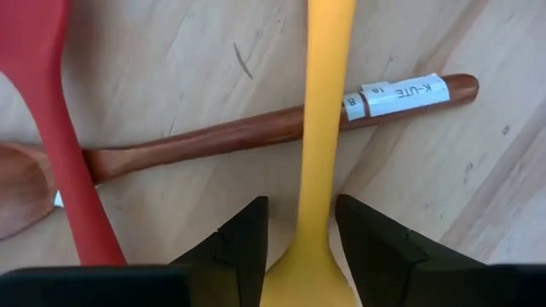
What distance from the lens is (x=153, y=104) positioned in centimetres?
9.8

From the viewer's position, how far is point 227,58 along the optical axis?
9.4 cm

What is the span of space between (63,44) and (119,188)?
0.175 feet

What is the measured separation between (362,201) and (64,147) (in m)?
0.10

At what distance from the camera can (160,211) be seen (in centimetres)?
10.5

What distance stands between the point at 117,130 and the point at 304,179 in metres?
0.07

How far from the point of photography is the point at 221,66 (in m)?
0.09

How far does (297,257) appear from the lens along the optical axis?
0.09 metres

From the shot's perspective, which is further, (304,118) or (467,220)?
(467,220)

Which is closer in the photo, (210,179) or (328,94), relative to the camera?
(328,94)

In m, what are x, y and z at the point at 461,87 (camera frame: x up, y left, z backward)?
(0.022, -0.059, -0.086)

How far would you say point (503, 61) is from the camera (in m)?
0.09

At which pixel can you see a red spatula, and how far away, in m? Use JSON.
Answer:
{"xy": [51, 119], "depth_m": 0.087}

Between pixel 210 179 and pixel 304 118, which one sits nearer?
pixel 304 118

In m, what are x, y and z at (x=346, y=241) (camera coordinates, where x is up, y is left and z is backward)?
(-0.029, -0.024, -0.094)

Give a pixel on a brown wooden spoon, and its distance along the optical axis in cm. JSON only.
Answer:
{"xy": [255, 136], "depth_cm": 9.0}

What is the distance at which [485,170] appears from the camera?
0.318 ft

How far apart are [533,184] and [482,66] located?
47mm

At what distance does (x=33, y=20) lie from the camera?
8.2 cm
